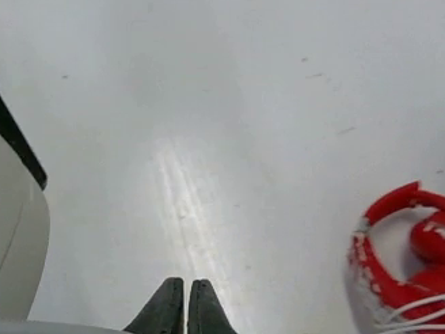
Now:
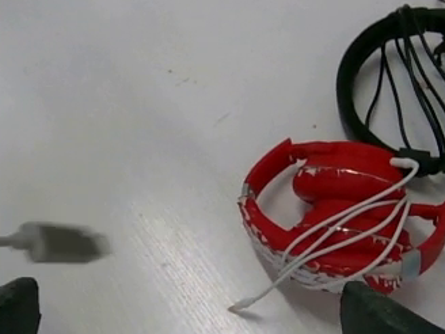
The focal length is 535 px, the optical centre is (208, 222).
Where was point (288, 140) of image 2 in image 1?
[416, 183]
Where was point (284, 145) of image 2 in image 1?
[410, 188]
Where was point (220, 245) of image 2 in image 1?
[311, 265]
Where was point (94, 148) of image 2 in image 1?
[204, 117]
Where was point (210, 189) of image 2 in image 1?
[316, 202]
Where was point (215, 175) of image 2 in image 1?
[324, 189]
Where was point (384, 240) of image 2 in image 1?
out of view
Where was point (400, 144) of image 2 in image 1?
out of view
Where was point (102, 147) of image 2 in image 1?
[213, 118]
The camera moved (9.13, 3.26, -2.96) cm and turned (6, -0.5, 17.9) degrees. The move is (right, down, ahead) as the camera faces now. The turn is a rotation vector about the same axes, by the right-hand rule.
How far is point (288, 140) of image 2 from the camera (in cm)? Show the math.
Same point in image 1: (416, 183)
Lens distortion: small
Corrected for the turn = (416, 183) rotated by (-6, 0.5, -17.9) degrees = (406, 176)
Parallax in x = 406 - 288 = 118 px
Pixels from centre = 406 - 208 = 198 px
Depth = (focal length · move right - pixels from centre · move ahead) / parallax = (535 · 9.13 - 198 · (-2.96)) / 118 = (4884.55 - (-586.08)) / 118 = 5470.63 / 118 = 46.4 cm
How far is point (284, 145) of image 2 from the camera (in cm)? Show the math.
Same point in image 1: (410, 188)
Lens distortion: small
Corrected for the turn = (410, 188) rotated by (-6, 0.5, -17.9) degrees = (402, 182)
Parallax in x = 402 - 284 = 118 px
Pixels from centre = 402 - 208 = 194 px
Depth = (focal length · move right - pixels from centre · move ahead) / parallax = (535 · 9.13 - 194 · (-2.96)) / 118 = (4884.55 - (-574.24)) / 118 = 5458.79 / 118 = 46.3 cm
